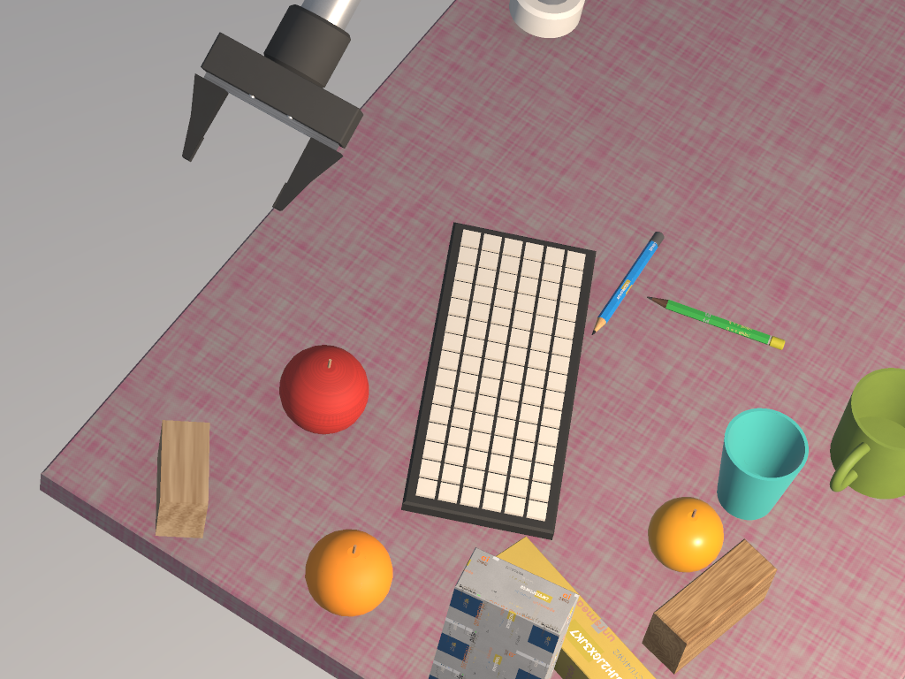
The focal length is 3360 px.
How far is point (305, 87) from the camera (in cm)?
263.0
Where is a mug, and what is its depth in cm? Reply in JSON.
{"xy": [872, 438], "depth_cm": 285.0}
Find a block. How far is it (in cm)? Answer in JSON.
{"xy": [709, 606], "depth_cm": 276.0}
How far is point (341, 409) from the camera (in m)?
2.82
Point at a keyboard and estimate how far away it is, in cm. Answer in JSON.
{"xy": [500, 382], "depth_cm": 290.4}
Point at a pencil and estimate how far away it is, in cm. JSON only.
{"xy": [720, 323], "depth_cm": 298.1}
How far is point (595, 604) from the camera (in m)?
2.81
